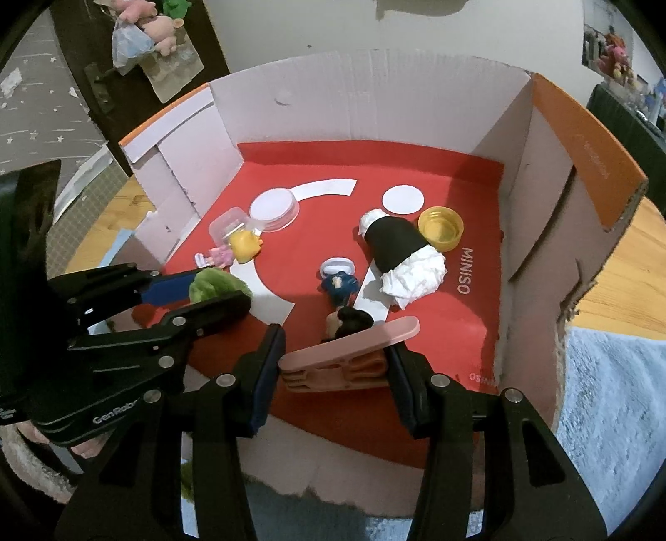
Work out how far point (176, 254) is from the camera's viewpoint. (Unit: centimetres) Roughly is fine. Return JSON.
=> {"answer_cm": 21}
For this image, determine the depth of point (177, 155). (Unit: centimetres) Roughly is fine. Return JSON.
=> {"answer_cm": 19}
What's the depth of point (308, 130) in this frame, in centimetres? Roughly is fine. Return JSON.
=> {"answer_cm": 21}
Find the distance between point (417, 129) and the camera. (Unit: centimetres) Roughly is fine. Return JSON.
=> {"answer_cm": 17}
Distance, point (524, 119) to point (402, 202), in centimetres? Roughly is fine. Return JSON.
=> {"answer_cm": 12}
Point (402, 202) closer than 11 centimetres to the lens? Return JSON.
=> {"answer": false}
